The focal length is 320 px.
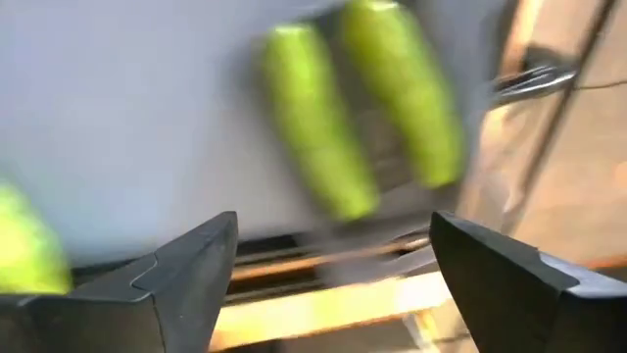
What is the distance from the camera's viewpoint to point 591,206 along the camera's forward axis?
1.890m

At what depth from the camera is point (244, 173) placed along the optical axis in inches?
11.24

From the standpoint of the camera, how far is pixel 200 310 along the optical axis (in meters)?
0.079

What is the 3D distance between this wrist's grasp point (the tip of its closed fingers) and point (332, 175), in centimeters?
14.1

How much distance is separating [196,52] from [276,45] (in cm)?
6.6

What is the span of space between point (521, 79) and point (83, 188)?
0.371 meters

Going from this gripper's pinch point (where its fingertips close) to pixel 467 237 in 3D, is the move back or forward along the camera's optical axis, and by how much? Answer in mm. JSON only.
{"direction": "back", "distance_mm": 25}

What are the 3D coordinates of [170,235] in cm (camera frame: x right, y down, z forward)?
(-14.0, 5.8, 31.1)

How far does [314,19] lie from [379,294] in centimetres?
34.2

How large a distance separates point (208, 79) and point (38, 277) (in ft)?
0.734

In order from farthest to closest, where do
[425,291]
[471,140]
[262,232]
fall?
[425,291]
[262,232]
[471,140]

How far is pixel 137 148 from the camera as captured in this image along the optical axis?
0.254 meters

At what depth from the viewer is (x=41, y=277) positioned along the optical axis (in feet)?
0.887

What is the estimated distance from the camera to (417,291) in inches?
16.88

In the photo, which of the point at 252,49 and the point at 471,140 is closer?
the point at 252,49

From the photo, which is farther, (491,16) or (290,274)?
(290,274)

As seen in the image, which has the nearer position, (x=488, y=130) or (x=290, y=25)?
(x=290, y=25)

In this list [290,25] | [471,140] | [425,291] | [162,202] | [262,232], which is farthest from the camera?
[425,291]

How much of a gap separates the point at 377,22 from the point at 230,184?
0.182 meters

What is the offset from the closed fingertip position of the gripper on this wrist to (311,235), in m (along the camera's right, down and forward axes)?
(-0.013, 0.045, 0.235)

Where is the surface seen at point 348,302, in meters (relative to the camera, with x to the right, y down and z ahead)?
(0.046, 0.165, 0.417)

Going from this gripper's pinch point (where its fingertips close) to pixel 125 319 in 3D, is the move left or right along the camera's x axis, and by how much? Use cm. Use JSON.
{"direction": "left", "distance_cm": 4.2}

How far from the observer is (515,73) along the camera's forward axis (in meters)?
0.252

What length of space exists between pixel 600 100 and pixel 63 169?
1973 millimetres

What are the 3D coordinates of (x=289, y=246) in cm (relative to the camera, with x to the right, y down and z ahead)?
(-2.6, 7.4, 33.9)

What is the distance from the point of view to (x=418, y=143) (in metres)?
0.235

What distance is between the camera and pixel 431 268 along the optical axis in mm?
395
